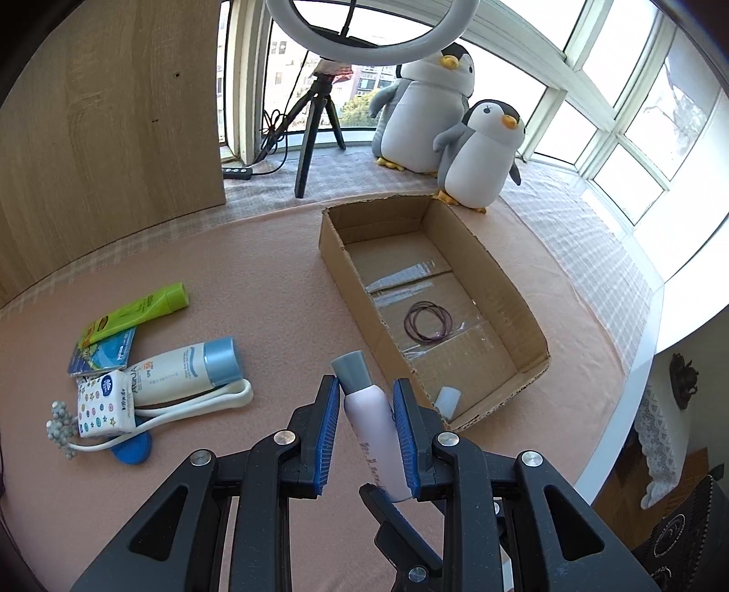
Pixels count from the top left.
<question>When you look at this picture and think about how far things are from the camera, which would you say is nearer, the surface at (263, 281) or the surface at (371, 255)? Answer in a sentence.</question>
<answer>Of the surface at (371, 255) and the surface at (263, 281), the one nearer the lens is the surface at (263, 281).</answer>
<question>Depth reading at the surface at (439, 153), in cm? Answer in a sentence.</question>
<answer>By my estimate, the surface at (439, 153) is 48.6cm from the camera.</answer>
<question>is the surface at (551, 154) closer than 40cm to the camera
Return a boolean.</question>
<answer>False</answer>
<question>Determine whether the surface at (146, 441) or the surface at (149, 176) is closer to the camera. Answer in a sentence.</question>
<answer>Between the surface at (146, 441) and the surface at (149, 176), the one closer to the camera is the surface at (146, 441).</answer>
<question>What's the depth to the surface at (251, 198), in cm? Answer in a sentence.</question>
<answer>The z-distance from the camera to the surface at (251, 198) is 41.5cm.</answer>
